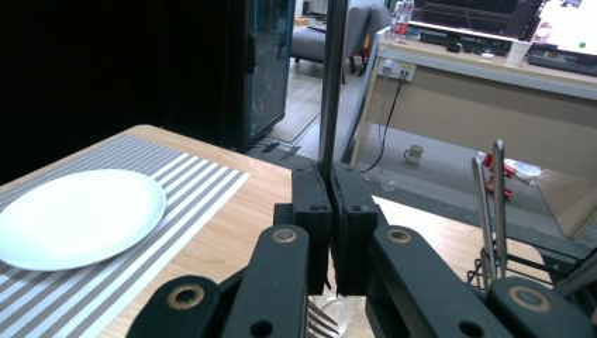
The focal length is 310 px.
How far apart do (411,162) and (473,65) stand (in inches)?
31.48

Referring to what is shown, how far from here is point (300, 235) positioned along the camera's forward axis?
0.070m

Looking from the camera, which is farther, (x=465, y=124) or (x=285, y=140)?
(x=285, y=140)

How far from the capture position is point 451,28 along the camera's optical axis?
1659mm

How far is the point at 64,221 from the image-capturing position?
41.9 centimetres

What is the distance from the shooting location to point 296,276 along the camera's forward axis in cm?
5.8

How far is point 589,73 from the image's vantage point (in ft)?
4.712

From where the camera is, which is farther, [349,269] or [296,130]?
[296,130]

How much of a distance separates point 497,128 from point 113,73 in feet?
5.818

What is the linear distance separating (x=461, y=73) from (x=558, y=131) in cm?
50.7

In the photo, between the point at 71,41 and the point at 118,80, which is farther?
the point at 118,80

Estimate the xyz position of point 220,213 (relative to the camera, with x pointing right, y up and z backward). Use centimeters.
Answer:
(-11.9, -6.9, -47.3)

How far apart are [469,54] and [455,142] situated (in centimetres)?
43.5

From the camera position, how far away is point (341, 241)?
0.261ft

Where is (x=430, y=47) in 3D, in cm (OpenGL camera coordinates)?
(67.4, 61.7, -154.4)

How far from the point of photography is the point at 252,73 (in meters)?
1.575

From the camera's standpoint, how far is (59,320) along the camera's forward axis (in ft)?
1.023
